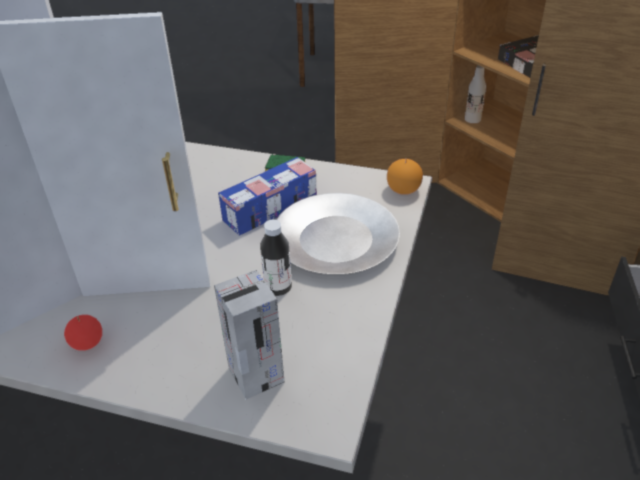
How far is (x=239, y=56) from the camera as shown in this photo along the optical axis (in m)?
3.618

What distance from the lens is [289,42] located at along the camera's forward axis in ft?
12.297

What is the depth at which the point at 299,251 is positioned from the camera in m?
1.318

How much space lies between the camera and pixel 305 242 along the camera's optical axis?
1.344 metres

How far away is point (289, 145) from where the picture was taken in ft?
9.494

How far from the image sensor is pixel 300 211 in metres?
1.406

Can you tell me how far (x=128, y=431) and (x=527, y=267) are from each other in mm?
1362

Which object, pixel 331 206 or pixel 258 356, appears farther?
pixel 331 206

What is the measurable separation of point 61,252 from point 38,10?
0.487 m

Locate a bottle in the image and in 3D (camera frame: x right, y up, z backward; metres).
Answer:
(276, 259), at (-0.079, -0.035, -1.173)

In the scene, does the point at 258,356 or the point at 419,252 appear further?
the point at 419,252

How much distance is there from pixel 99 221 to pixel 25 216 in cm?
11.8

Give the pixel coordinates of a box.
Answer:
[266, 195]

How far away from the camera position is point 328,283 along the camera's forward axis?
4.119 feet

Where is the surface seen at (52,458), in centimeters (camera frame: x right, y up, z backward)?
(-71.2, -58.2, -172.5)

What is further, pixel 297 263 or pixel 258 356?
pixel 297 263

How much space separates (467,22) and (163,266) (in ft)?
5.056

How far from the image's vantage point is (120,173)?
3.510ft

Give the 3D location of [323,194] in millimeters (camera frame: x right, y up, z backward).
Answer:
(8, 101, -1438)
